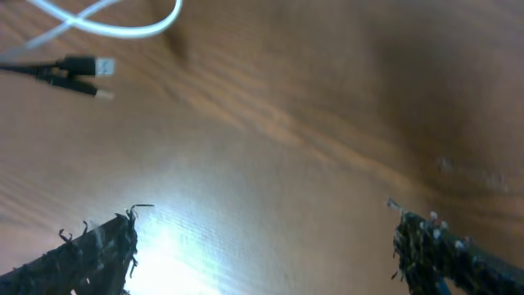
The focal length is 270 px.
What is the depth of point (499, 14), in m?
0.301
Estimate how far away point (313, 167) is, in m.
0.289
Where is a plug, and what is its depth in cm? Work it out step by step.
Position in the image: (83, 65)
Edge pixels: (56, 66), (114, 66)
Size in pixels = 114 - 56 = 58 px
Physical size ~ 6.6 cm
Distance = focal length * physical size / size in pixels = 270 * 6.6 / 58 = 30.7 cm
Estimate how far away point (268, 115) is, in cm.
29.3
